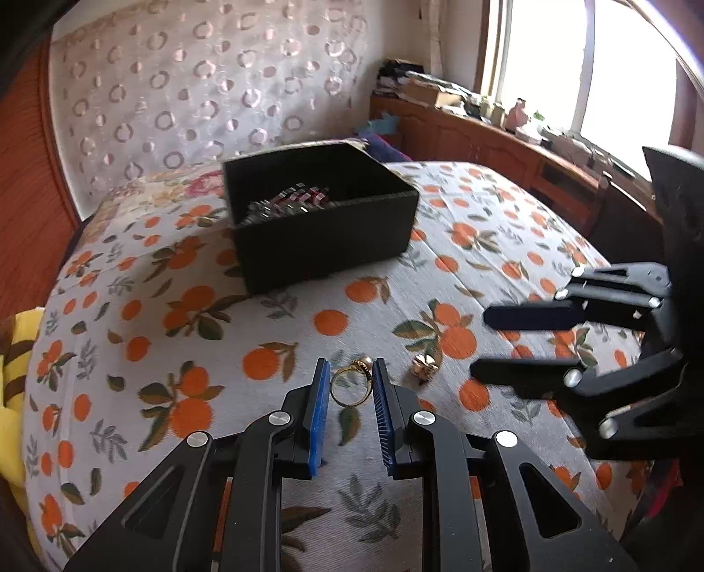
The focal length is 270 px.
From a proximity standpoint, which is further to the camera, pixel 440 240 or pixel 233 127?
pixel 233 127

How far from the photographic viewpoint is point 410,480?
106 millimetres

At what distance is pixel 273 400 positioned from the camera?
130 mm

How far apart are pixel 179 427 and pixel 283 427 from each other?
0.085 metres

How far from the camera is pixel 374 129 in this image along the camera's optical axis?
1.588 m

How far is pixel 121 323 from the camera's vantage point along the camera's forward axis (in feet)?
0.493

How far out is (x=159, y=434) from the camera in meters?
0.107

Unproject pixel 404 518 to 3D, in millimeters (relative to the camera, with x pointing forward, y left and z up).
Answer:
(92, -24, -101)

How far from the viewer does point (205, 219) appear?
0.791ft

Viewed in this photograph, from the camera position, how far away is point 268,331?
159 millimetres

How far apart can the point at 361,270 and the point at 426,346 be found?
0.246ft

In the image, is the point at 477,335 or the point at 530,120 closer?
the point at 477,335

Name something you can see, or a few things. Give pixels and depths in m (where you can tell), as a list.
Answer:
- small gold jewel [423,366]: 0.143 m
- black box [325,246]: 0.171 m
- cluttered wooden shelf [505,128]: 1.180 m
- gold ring [347,384]

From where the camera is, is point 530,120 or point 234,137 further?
point 234,137

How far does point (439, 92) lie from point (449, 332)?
177.2cm

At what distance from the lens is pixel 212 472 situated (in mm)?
58

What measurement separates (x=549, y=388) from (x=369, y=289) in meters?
0.130

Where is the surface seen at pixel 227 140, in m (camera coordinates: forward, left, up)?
(1.571, 0.900, 1.160)
